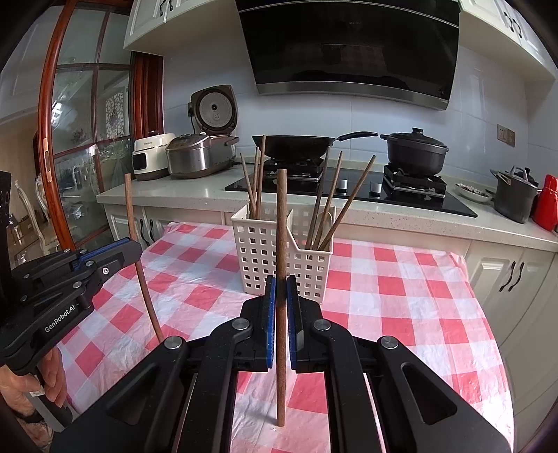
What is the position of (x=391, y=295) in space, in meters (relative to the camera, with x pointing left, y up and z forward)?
(-0.209, -0.121, 0.352)

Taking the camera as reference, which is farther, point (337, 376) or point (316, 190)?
point (316, 190)

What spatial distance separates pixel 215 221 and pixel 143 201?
0.33 m

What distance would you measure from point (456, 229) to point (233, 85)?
3.927ft

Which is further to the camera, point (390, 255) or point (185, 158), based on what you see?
point (185, 158)

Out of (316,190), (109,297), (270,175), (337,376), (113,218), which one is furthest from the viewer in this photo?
(113,218)

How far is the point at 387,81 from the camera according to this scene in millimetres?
668

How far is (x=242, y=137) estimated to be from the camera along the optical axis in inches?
42.95

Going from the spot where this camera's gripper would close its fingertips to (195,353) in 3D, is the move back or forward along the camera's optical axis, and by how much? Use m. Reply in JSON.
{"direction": "back", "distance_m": 0.060}

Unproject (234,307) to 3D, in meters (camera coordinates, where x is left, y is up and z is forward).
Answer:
(0.077, -0.131, 0.344)

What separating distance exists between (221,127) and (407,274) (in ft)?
3.46

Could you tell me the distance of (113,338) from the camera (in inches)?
9.83

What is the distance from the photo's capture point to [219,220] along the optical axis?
637 mm

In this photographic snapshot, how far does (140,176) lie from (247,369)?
1.15 metres

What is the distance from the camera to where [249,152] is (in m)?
1.12

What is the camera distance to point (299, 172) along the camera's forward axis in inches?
28.76

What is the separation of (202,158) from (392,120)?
2.942 ft

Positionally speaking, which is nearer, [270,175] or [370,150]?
[270,175]

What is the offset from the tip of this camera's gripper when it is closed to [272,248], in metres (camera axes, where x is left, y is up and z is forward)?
(0.013, 0.010, 0.187)

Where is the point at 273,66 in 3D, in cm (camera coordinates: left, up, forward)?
(2.9, 72.0, 74.3)

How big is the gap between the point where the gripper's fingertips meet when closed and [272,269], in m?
0.21

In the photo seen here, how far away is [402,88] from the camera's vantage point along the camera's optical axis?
2.189 feet

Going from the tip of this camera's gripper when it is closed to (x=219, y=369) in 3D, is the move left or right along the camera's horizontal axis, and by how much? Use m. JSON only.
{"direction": "left", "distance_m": 0.020}

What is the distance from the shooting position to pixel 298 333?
0.08m

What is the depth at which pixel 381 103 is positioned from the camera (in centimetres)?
82.0

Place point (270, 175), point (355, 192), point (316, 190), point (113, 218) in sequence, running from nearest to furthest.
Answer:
point (355, 192)
point (316, 190)
point (270, 175)
point (113, 218)

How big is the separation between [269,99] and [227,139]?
1.053 ft
